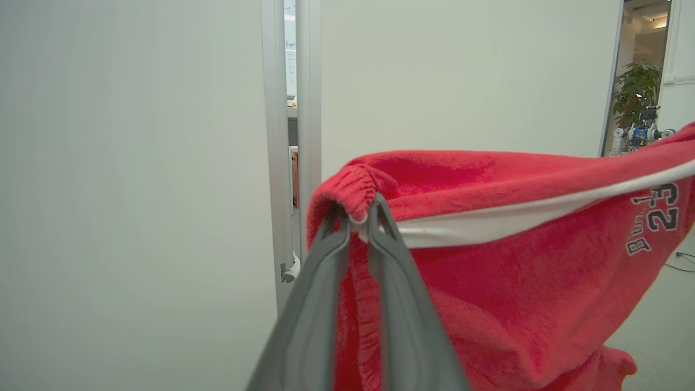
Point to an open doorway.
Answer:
[643, 33]

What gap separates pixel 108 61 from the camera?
313 millimetres

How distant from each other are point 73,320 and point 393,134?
1.889ft

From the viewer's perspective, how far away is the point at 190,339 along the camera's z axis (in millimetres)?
424

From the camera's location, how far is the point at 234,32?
361 millimetres

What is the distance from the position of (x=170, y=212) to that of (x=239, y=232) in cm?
10.1

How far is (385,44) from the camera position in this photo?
447 millimetres

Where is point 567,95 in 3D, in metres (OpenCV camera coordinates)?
(0.563, -0.233, 0.657)

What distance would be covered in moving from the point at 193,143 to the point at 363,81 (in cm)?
28.2

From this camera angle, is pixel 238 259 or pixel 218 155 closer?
pixel 218 155

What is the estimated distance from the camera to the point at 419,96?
493 mm

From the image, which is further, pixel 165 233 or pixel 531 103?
pixel 531 103

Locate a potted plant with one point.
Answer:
(636, 86)

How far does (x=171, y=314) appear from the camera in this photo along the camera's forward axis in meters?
0.40

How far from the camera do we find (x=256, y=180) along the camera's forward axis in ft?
1.35

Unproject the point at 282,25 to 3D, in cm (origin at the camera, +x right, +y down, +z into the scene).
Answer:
(-9.7, -23.9, 38.6)

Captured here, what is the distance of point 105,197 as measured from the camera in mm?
341

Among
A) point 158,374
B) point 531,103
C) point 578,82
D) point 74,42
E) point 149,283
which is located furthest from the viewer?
point 578,82

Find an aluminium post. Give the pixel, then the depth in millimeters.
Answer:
(277,163), 419 millimeters

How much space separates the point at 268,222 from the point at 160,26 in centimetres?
30.6
